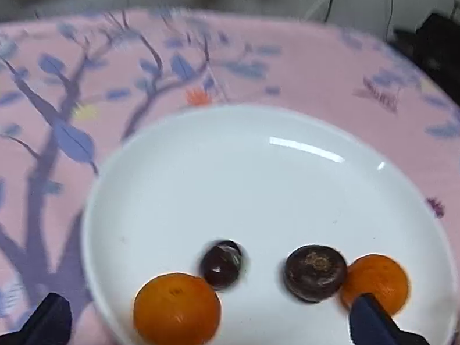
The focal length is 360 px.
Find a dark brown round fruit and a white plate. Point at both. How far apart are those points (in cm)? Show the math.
Dark brown round fruit: pixel (221, 265), depth ≈ 20.4 cm
White plate: pixel (273, 181), depth ≈ 28.1 cm
Gap in the image plane ≈ 6.8 cm
Depth gap = 28.1 − 20.4 = 7.7 cm
Straight-line distance = √(gap in the image plane² + depth gap²) = √(6.8² + 7.7²) = 10.3 cm
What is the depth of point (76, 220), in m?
0.225
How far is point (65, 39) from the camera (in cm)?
38.4
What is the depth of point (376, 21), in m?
1.049
